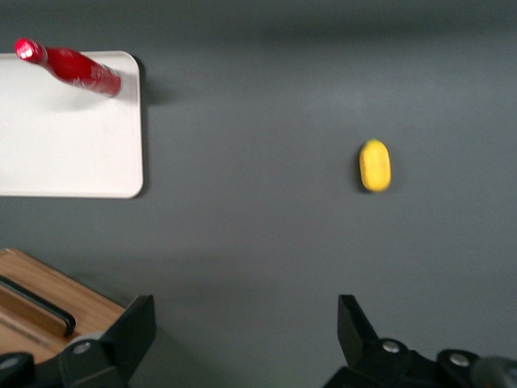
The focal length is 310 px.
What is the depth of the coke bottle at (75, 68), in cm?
47.1
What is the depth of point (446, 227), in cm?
55.9
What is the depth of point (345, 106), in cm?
54.5
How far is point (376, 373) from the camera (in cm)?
8.1
